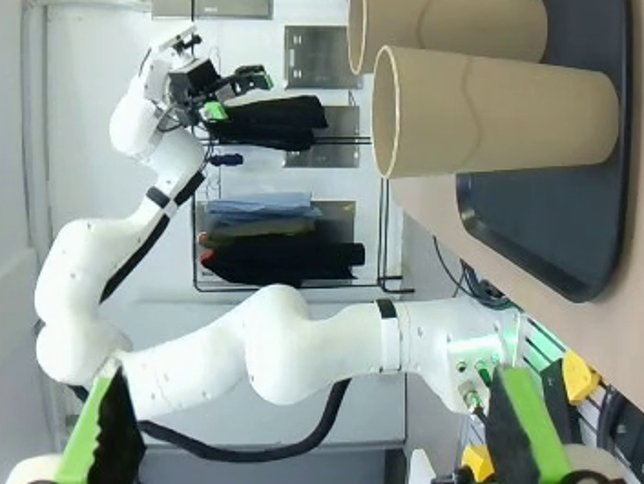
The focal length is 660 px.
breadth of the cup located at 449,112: 3 inches.
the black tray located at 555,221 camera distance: 20 inches.
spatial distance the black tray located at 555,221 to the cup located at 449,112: 7 inches.
